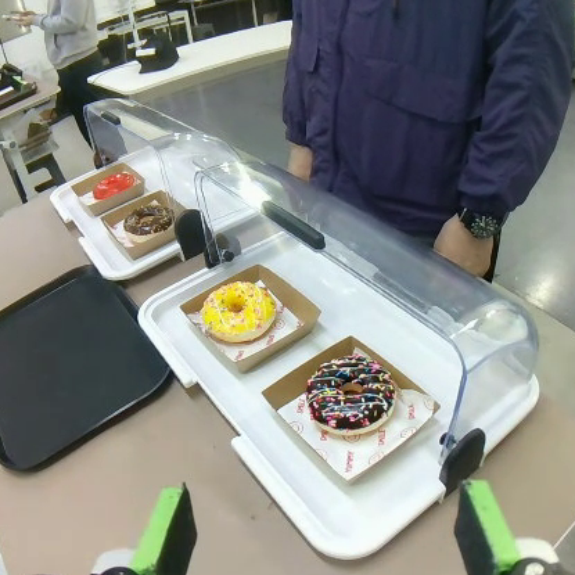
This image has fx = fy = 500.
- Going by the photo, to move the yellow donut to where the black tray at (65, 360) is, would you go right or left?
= left
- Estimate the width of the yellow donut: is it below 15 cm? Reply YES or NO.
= YES
